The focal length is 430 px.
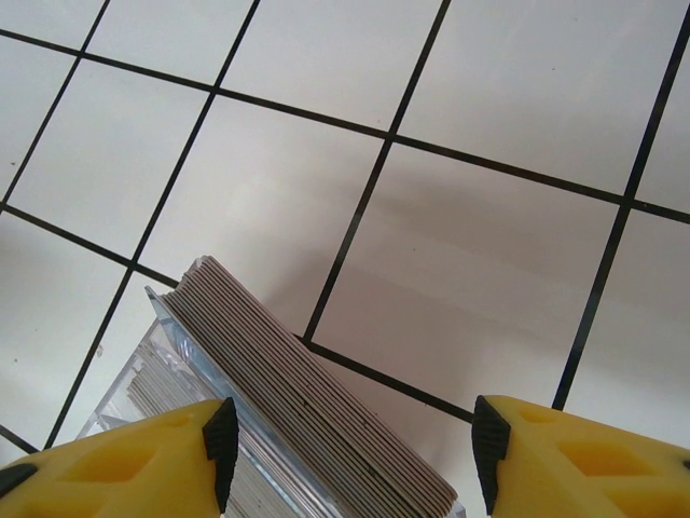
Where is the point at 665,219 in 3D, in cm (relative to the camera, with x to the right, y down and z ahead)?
(12.2, -1.7, 16.0)

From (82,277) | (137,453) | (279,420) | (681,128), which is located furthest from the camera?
(82,277)

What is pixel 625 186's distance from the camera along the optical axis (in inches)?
6.53

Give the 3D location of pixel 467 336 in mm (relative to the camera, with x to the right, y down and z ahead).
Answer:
(49, 29, 168)

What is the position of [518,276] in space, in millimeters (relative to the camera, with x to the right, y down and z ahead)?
(69, 5, 169)

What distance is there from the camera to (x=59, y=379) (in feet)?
0.68

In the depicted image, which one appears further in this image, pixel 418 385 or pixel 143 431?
pixel 418 385

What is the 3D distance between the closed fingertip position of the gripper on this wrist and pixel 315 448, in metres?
0.01

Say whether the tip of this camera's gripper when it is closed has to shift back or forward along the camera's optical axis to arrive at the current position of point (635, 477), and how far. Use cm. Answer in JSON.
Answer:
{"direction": "back", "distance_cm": 3.4}

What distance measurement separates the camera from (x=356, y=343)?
178 millimetres

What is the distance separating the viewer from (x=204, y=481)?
0.250 ft

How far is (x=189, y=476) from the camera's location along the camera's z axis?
0.228 ft

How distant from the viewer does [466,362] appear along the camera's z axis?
0.17 m

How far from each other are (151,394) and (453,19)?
20.1cm

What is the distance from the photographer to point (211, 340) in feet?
0.35

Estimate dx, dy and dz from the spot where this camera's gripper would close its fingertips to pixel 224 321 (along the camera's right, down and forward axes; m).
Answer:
(-0.032, -0.020, 0.015)

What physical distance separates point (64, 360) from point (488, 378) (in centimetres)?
20.1

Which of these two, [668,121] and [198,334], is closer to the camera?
[198,334]

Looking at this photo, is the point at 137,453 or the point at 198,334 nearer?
the point at 137,453

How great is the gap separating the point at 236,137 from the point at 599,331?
0.18 meters

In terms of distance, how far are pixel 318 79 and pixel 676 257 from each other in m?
0.17

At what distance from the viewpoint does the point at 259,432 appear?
0.349ft

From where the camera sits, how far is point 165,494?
6.1 centimetres

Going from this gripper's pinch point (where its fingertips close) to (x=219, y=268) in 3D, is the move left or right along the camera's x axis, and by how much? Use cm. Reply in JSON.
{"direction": "left", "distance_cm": 3.6}

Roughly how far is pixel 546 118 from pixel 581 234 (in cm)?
5.2

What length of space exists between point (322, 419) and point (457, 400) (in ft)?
0.28

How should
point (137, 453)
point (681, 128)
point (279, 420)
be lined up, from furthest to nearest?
point (681, 128)
point (279, 420)
point (137, 453)
